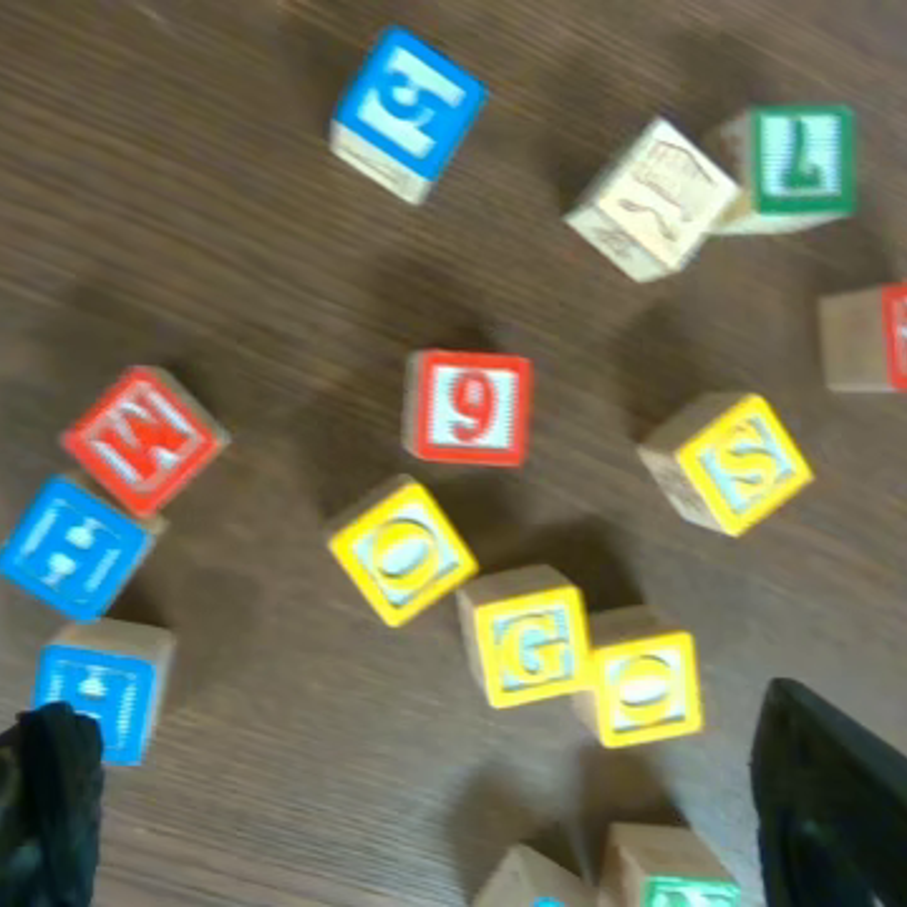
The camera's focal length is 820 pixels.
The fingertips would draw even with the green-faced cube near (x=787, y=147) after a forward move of 17 centimeters.
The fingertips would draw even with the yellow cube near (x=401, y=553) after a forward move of 12 centimeters.
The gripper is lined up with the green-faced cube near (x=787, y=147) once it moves 11 centimeters to the right and 5 centimeters up.
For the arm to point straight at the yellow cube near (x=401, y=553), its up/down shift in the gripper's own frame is 5 centimeters down.
